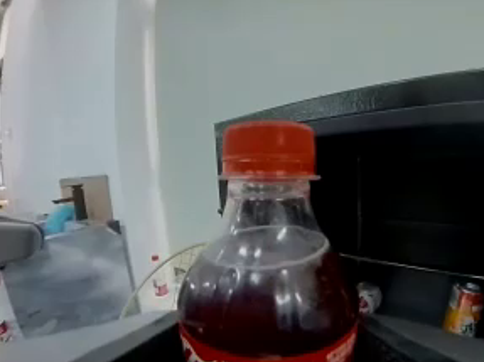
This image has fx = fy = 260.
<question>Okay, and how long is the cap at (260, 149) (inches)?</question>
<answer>1.0 in</answer>
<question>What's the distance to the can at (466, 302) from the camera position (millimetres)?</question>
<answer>337 mm</answer>
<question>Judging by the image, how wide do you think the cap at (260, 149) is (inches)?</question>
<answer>0.6 in</answer>
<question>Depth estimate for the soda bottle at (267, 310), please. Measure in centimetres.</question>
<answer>6.1 cm</answer>
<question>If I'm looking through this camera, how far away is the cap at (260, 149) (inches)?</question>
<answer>2.7 in</answer>
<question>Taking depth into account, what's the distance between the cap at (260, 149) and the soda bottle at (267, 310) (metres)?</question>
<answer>0.042 m</answer>
